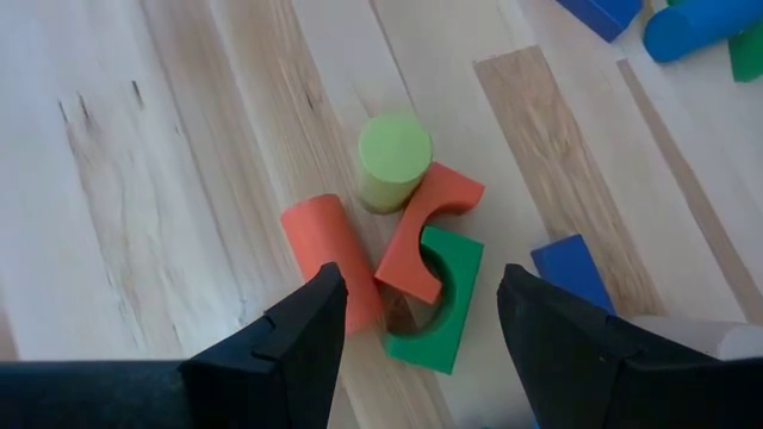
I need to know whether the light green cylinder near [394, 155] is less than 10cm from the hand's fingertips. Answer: yes
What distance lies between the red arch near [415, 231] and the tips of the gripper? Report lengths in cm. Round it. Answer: 7
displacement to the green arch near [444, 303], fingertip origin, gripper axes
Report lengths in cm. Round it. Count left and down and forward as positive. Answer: [-2, 4, 6]
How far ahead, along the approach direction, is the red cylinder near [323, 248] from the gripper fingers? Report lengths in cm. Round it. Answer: 6
